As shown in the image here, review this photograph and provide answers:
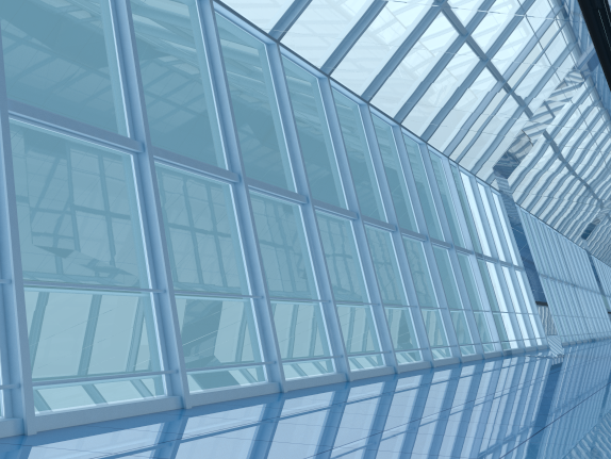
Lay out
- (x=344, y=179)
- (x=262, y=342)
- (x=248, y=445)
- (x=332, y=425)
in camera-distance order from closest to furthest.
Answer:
1. (x=248, y=445)
2. (x=332, y=425)
3. (x=262, y=342)
4. (x=344, y=179)

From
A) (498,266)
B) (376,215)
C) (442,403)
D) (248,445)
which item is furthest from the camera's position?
(376,215)

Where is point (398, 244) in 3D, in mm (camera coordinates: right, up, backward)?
(1612, -233, -15948)

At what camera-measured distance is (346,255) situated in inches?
1250

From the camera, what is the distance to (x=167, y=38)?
42658 mm

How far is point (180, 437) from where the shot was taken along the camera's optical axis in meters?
6.42

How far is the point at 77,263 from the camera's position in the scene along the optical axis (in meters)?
42.1

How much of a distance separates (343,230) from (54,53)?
21624 mm

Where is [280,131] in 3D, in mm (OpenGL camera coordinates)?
(-1011, 3892, -36309)

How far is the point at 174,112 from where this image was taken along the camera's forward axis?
40.6 metres

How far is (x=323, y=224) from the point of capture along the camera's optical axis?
107 feet

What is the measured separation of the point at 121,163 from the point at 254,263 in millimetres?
32485

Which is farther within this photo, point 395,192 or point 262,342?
point 395,192

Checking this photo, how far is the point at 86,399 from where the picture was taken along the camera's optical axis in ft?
133

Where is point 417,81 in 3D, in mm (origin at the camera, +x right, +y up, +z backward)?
(1668, 2170, -13276)

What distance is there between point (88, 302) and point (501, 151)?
2644 cm

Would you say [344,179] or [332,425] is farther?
[344,179]

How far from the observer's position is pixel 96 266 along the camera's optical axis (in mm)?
41251

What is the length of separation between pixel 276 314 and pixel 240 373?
2.69 meters

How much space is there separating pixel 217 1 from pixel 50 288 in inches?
1332

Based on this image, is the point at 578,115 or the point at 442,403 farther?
the point at 578,115

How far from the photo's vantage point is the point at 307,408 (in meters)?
8.46

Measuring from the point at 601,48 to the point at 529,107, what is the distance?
361 centimetres
